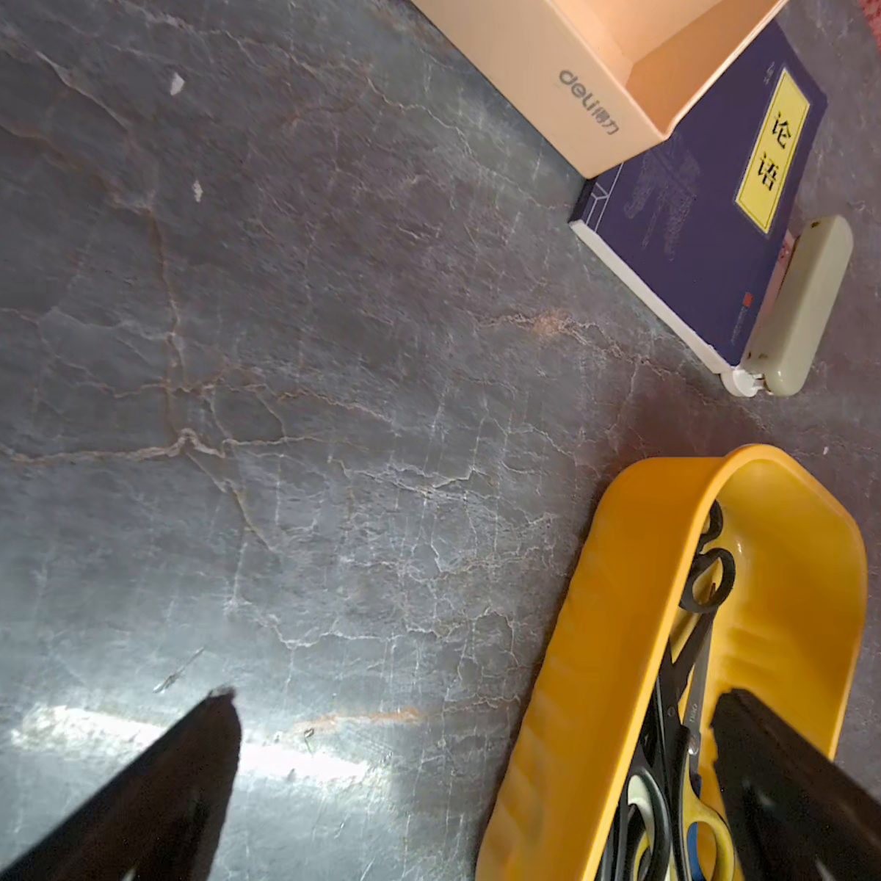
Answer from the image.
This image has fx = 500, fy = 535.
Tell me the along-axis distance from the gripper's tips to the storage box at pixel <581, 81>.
The forward distance from the fingertips along the tool axis to the storage box at pixel <581, 81> is 6.3in.

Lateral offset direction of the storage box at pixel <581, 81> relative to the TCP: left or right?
For alignment with the storage box at pixel <581, 81>, the direction of travel is right.

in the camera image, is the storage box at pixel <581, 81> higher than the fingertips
Yes.

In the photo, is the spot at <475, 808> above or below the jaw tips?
The spot at <475, 808> appears below the jaw tips in the photo.

